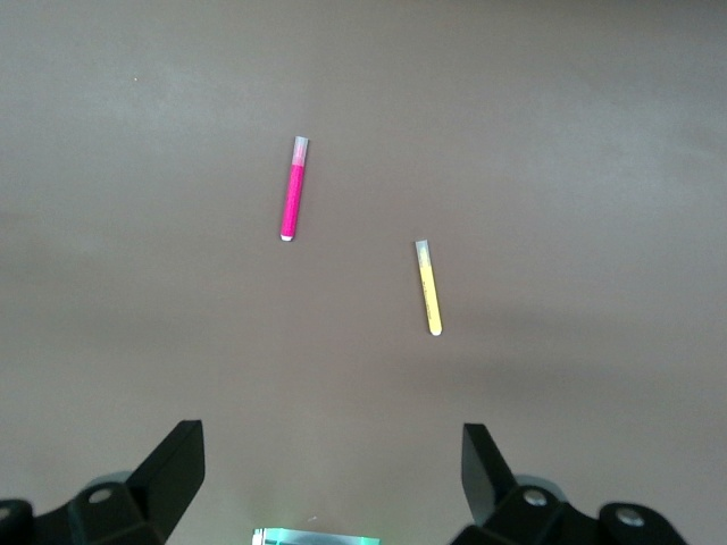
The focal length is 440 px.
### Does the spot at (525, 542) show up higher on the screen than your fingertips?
No.

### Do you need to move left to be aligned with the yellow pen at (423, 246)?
No.

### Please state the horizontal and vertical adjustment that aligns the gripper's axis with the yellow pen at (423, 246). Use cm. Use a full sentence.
The in-plane displacement from the gripper axis to the yellow pen at (423, 246) amounts to 9.1 centimetres right and 4.6 centimetres up.

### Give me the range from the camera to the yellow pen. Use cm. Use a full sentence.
The yellow pen lies at roughly 58.9 centimetres from the camera.

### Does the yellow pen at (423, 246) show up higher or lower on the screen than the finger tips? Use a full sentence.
In the image, the yellow pen at (423, 246) appears higher than the finger tips.

